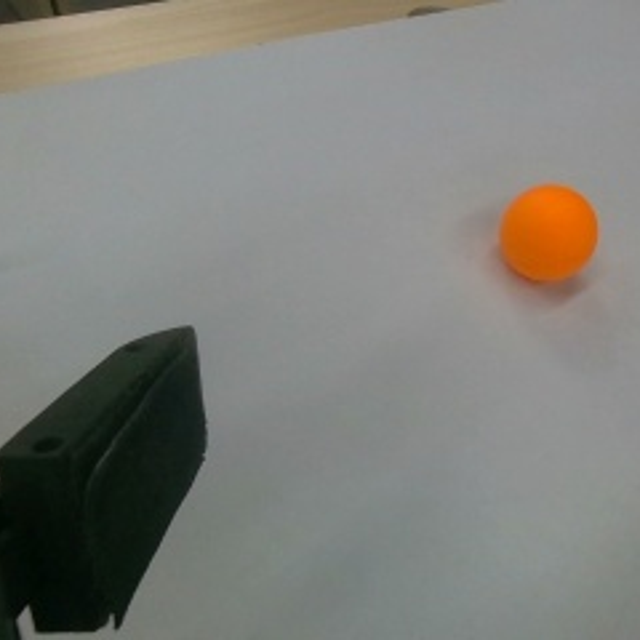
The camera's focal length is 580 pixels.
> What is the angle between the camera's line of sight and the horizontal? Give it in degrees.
54
